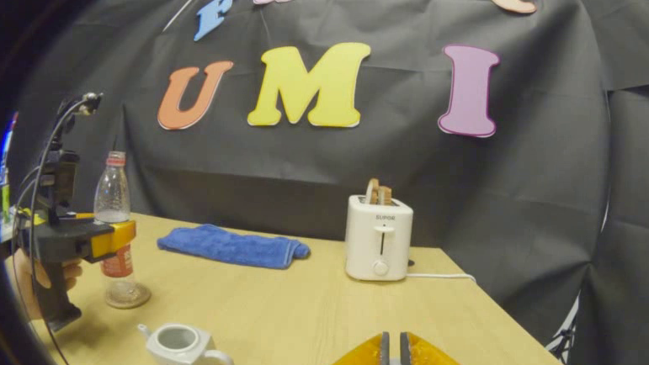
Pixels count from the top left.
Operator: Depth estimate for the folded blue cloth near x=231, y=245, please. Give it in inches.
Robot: The folded blue cloth near x=231, y=245 sits about 24.1 in away.
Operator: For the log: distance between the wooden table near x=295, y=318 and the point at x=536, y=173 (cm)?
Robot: Estimated: 66.8 cm.
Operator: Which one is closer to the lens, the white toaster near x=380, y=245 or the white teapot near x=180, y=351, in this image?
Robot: The white teapot is nearer the lens.
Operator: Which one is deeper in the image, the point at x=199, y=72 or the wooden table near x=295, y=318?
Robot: The point at x=199, y=72 is further away.
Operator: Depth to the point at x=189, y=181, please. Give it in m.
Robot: Estimated at 0.836 m.
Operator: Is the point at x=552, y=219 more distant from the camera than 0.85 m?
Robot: nope
